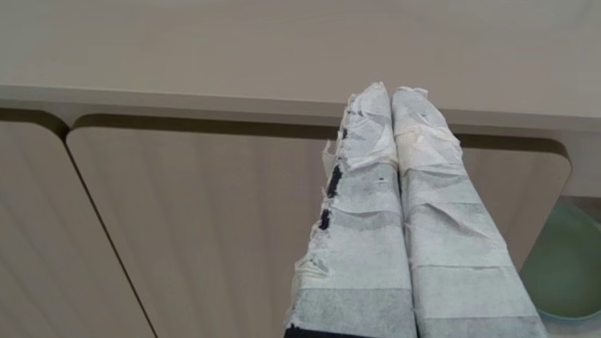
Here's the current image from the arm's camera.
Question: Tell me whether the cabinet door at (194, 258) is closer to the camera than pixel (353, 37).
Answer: No

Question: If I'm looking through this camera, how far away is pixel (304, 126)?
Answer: Looking through the camera, pixel (304, 126) is about 40.2 centimeters away.

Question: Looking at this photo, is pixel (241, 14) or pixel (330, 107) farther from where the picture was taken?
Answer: Of the two, pixel (241, 14) and pixel (330, 107), the farther is pixel (241, 14).

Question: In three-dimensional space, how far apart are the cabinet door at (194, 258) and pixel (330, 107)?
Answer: The real-world distance between the cabinet door at (194, 258) and pixel (330, 107) is approximately 24.1 centimeters.

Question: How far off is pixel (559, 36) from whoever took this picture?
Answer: The camera's distance to pixel (559, 36) comes out to 43.0 centimeters.

